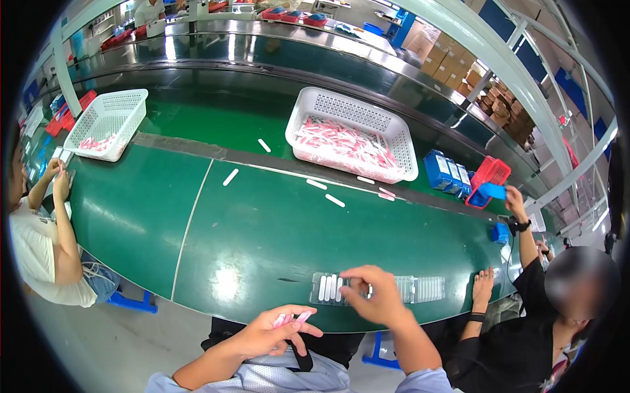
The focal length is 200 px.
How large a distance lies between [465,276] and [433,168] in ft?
1.247

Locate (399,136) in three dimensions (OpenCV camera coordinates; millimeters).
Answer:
(271, -171, 613)

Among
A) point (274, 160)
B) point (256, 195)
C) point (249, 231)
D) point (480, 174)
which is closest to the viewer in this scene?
point (249, 231)

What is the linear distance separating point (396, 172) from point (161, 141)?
65.9cm

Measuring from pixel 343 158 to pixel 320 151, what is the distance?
60 mm

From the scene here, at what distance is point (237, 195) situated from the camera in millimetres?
423

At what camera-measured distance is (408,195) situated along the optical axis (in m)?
0.553

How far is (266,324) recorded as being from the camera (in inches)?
10.17

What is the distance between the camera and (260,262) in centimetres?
37.3

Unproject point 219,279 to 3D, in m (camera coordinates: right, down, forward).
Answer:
(-0.189, 0.175, 0.331)

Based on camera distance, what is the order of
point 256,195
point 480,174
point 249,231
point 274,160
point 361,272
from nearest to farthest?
point 361,272 → point 249,231 → point 256,195 → point 274,160 → point 480,174

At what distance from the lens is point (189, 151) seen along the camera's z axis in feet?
1.450

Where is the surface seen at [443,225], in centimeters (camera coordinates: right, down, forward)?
(39.5, 11.4, 53.8)

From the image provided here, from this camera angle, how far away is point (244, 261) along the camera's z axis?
0.364 metres

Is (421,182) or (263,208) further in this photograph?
(421,182)

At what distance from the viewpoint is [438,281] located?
43.3cm

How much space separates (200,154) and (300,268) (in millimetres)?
364

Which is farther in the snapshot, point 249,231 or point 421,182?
point 421,182

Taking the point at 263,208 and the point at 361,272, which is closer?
the point at 361,272

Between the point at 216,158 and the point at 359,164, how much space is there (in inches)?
14.07

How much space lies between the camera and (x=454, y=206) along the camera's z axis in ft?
1.963

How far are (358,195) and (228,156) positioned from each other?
342mm

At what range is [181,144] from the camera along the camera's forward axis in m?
0.441
